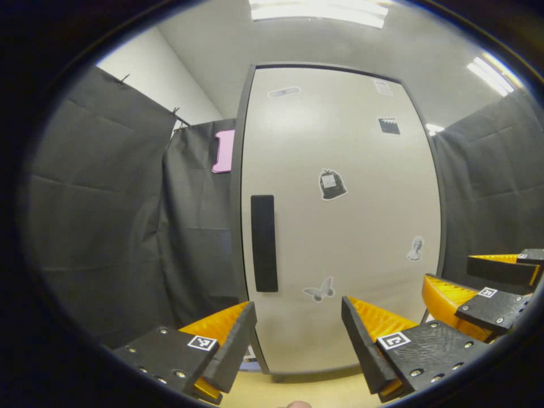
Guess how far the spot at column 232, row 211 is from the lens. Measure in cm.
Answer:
About 23.1 centimetres.
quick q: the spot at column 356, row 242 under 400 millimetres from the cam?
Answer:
Yes.
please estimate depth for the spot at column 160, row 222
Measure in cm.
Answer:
About 76.8 centimetres.
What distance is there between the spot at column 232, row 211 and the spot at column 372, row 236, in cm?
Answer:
About 19.0 centimetres.
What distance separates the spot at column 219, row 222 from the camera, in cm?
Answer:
About 79.8 centimetres.
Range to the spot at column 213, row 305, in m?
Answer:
About 0.699 metres.
